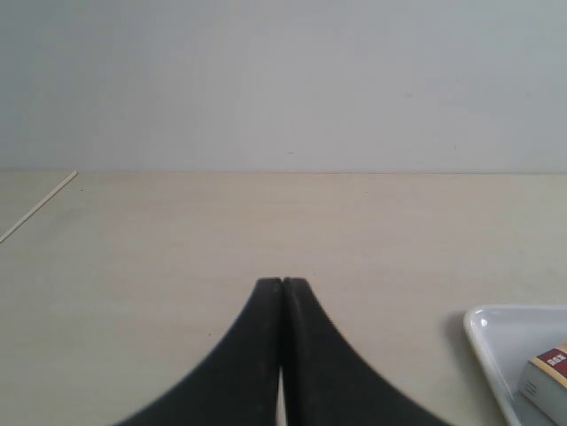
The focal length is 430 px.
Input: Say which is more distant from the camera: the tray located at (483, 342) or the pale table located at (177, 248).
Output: the pale table
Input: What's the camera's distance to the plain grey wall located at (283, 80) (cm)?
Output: approximately 60.3 cm
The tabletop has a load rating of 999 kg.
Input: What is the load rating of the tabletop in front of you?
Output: The tabletop's load rating is 999 kg.
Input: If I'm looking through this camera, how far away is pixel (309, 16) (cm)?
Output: approximately 55.8 cm
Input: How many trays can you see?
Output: One
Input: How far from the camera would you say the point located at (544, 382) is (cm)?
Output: approximately 31.1 cm
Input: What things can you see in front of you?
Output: A table, a wall, a tray and a small box
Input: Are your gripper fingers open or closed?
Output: Closed
